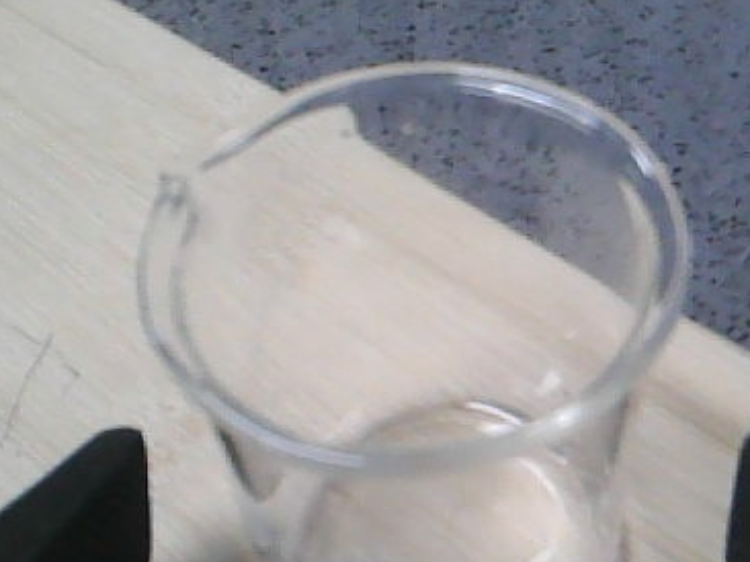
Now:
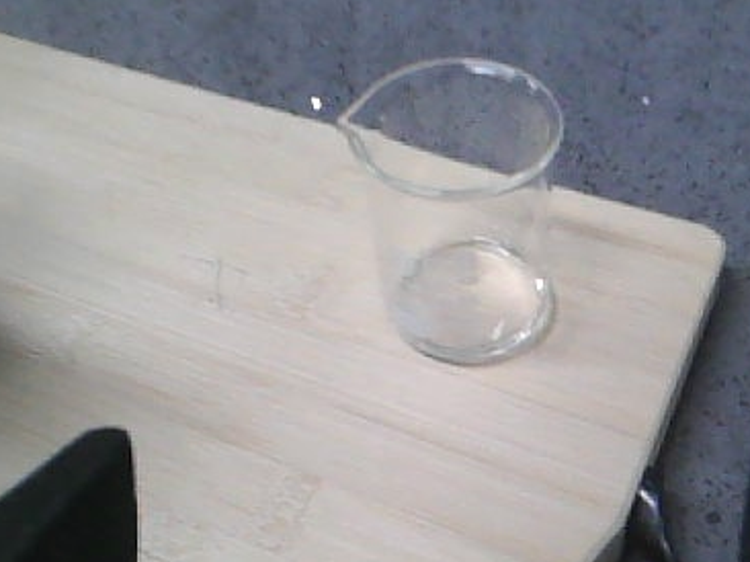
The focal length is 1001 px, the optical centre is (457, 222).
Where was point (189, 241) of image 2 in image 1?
[22, 289]
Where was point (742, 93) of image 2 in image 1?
out of view
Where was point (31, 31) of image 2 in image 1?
out of view
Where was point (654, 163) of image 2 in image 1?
out of view
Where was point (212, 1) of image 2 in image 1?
out of view
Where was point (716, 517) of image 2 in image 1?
out of view
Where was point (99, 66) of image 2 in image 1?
out of view
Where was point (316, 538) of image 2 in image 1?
out of view
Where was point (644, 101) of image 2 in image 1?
out of view
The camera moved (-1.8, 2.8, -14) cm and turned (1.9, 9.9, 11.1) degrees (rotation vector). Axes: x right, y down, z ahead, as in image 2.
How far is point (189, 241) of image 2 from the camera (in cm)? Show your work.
Match in image 1: (22, 289)
Lens distortion: small
Corrected for the turn = (22, 289) rotated by (-1.9, -9.9, -11.1) degrees = (-177, 439)
Parallax in x = -177 - 189 = -366 px
Pixels from centre = -177 - 457 = -634 px
Depth = (focal length × move right - pixels from centre × move ahead) / parallax = (1001 × (-1.8) - (-634) × (-14)) / (-366) = (-1801.8 - 8876) / (-366) = -10677.8 / (-366) = 29.2 cm
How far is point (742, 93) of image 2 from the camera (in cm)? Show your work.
Match in image 1: out of view, so can't triangulate
Estimated depth ≈ 36.5 cm
